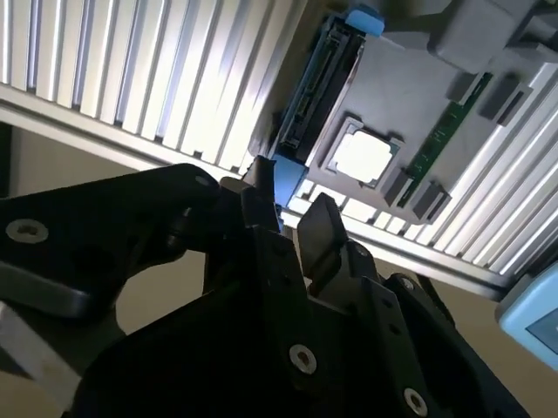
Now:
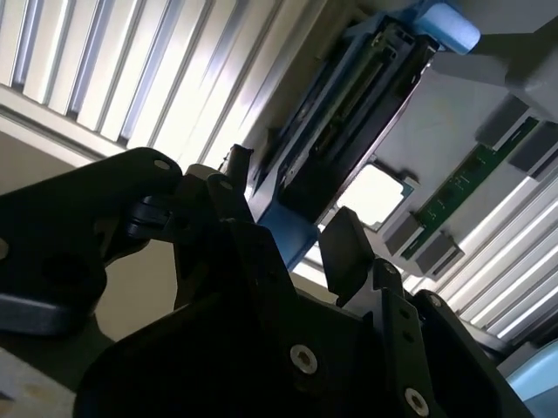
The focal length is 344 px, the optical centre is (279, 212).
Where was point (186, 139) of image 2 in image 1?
[208, 131]
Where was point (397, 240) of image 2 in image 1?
[393, 193]
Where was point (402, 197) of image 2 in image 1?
[391, 155]
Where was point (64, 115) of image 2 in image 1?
[111, 124]
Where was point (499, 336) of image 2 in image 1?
[501, 273]
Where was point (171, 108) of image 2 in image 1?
[193, 107]
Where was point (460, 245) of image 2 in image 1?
[451, 192]
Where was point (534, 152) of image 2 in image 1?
[498, 102]
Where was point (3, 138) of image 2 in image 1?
[68, 148]
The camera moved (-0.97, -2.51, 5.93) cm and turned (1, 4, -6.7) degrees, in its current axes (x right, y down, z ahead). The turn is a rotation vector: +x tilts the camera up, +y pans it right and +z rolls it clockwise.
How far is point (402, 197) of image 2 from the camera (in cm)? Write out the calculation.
Same point in image 1: (391, 155)
Lens distortion: small
Without the rotation = (391, 155) rotated by (-1, -4, 6.7) degrees = (370, 174)
Disparity in x = 370 - 402 = -32 px
Pixels from centre = 370 - 279 = 91 px
Depth = (focal length * move right - pixels from centre * move ahead) / disparity = (344 * (-0.97) - 91 * 5.93) / (-32) = (-333.68 - 539.63) / (-32) = -873.31 / (-32) = 27.3 cm
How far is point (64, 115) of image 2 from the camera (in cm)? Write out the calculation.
Same point in image 1: (111, 124)
Lens distortion: small
Without the rotation = (111, 124) rotated by (-1, -4, 6.7) degrees = (93, 106)
Disparity in x = 93 - 64 = 29 px
Pixels from centre = 93 - 279 = -186 px
Depth = (focal length * move right - pixels from centre * move ahead) / disparity = (344 * (-0.97) - (-186) * 5.93) / 29 = (-333.68 - (-1102.98)) / 29 = 769.3 / 29 = 26.5 cm
